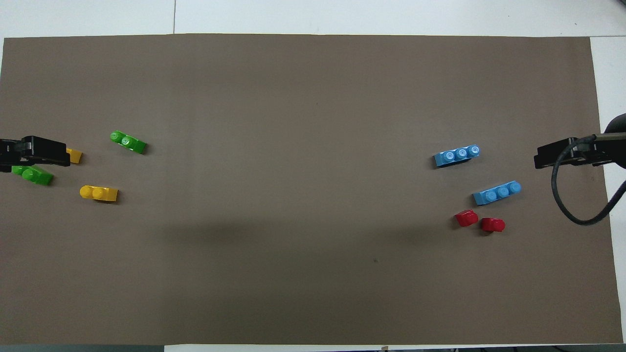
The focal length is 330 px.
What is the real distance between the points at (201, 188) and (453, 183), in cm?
64.1
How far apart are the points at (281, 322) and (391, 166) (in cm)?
47.6
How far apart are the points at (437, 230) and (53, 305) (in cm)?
96.4
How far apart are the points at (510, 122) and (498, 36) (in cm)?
23.6
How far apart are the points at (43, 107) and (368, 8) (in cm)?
90.7
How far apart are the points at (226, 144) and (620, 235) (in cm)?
102.6
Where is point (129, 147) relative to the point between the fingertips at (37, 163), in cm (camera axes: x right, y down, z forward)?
-2.0, -5.0, 30.4
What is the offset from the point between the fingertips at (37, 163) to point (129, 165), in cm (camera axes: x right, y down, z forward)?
-3.1, -0.8, 32.4
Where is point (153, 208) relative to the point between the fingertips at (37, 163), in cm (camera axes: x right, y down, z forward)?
3.6, 10.1, 30.9
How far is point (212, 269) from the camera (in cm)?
83.1
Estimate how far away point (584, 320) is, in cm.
81.4
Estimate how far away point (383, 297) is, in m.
0.82
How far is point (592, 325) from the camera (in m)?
0.81
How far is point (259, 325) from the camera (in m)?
0.81
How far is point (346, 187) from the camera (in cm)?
85.4
